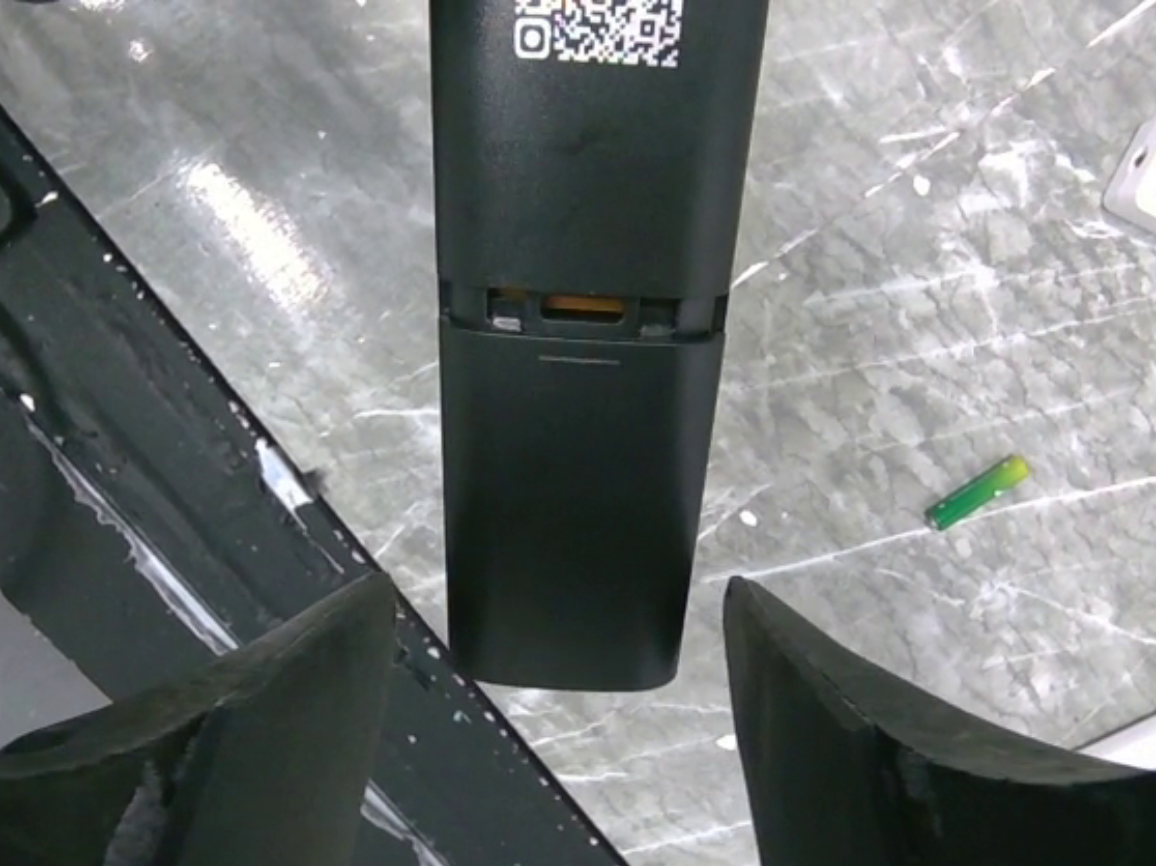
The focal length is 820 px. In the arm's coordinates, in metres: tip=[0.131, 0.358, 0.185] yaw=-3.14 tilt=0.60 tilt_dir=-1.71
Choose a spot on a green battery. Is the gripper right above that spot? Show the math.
Green battery: at (1012, 471)
Spot straight below the gripper: (553, 593)
Error right in the picture ≈ 0.198 m
Error up in the picture ≈ -0.026 m, ignoring height (the point only appears above the landing spot because of the viewpoint)
Picture right, in the arm's axes = (cos(yaw), sin(yaw)) = (cos(-3.14), sin(-3.14)) = (-1.000, -0.002)
Picture up, in the arm's axes = (-sin(yaw), cos(yaw)) = (0.002, -1.000)
Move = error right * picture right + error up * picture up = 0.198 * (-1.000, -0.002) + (-0.026) * (0.002, -1.000) = (-0.198, 0.026) m
Goal = tip + move = (0.131, 0.358) + (-0.198, 0.026) = (-0.067, 0.384) m
Distance to move = sqrt((-0.198)^2 + 0.026^2) = 0.200 m
Lined up (within 0.02 m)? 0.200 >= 0.02, so no
